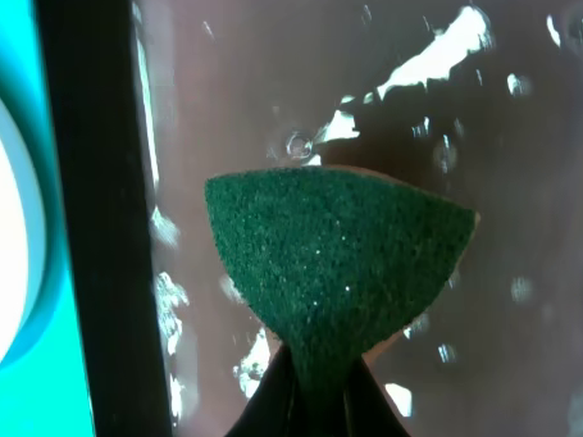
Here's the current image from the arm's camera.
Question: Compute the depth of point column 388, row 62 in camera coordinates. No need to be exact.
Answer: 13 centimeters

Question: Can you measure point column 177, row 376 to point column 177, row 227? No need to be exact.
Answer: 7 centimeters

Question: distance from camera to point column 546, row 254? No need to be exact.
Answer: 14 centimeters

